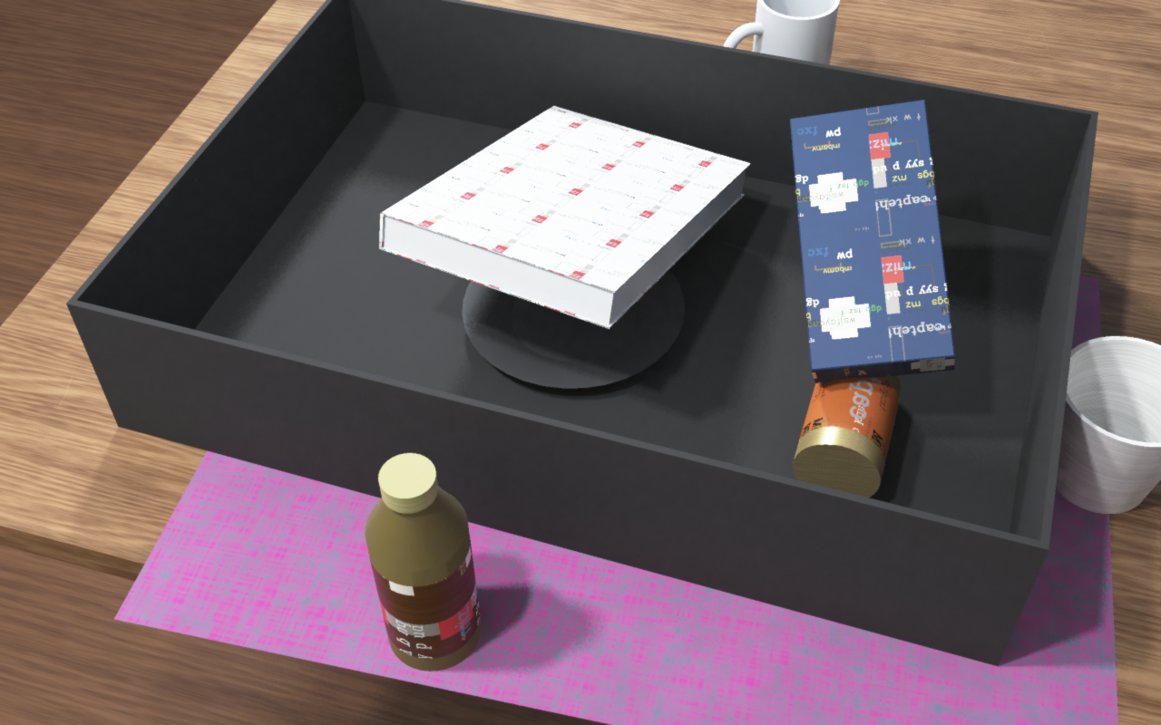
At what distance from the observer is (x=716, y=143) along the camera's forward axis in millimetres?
1067

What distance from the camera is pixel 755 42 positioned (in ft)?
3.58

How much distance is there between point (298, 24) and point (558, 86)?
31.9 cm

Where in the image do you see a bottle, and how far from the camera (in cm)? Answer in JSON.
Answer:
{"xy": [423, 566], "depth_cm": 69.8}

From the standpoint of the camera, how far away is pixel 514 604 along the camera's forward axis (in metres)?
0.81

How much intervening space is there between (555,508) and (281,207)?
399 mm

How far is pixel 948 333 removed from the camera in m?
0.81

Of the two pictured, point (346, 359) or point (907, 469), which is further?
point (346, 359)

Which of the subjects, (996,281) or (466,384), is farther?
(996,281)

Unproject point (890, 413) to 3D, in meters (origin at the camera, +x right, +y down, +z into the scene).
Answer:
(0.201, 0.033, 0.848)

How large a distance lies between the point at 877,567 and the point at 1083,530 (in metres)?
0.18

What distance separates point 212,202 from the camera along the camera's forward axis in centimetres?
95.2

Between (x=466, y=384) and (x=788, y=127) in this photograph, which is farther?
(x=788, y=127)

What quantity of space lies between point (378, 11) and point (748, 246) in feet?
1.20

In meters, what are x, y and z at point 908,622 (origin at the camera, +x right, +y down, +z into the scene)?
(0.193, 0.153, 0.770)

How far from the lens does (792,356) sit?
3.089ft

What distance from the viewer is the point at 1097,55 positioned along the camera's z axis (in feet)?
3.93

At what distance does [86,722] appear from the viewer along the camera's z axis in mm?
1600

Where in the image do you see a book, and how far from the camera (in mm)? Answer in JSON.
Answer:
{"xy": [567, 213], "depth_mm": 886}
